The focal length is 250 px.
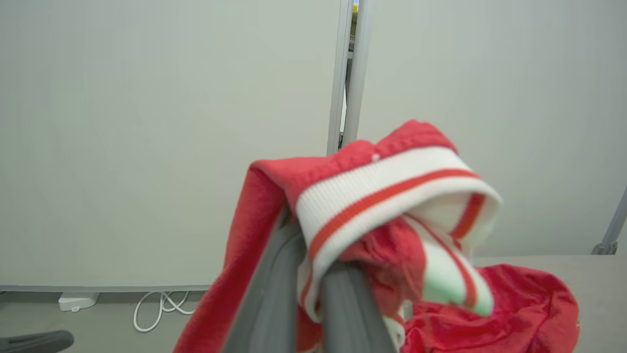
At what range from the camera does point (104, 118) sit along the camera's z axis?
22.45 inches

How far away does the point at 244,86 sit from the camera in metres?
0.593

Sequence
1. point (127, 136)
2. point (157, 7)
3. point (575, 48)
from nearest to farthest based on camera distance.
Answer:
point (157, 7)
point (127, 136)
point (575, 48)

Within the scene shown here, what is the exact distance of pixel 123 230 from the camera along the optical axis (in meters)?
0.660

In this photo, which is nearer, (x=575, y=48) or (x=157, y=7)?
(x=157, y=7)

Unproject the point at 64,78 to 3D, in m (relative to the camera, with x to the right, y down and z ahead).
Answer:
(-0.558, -0.219, 0.533)

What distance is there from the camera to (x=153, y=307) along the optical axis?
74.3 cm

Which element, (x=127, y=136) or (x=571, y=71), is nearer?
(x=127, y=136)

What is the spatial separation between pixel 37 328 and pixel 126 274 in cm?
26.2

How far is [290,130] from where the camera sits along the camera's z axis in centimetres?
64.2

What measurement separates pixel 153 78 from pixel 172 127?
0.113m

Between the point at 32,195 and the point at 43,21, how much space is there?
1.368ft

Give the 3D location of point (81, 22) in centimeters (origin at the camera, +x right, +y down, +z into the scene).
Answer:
(-49.7, -32.9, 50.6)

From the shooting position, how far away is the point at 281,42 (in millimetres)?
575

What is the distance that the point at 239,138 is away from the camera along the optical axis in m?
0.629

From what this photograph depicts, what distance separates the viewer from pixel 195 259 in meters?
0.717

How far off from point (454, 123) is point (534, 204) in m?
0.443

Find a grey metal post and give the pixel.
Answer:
(359,75)
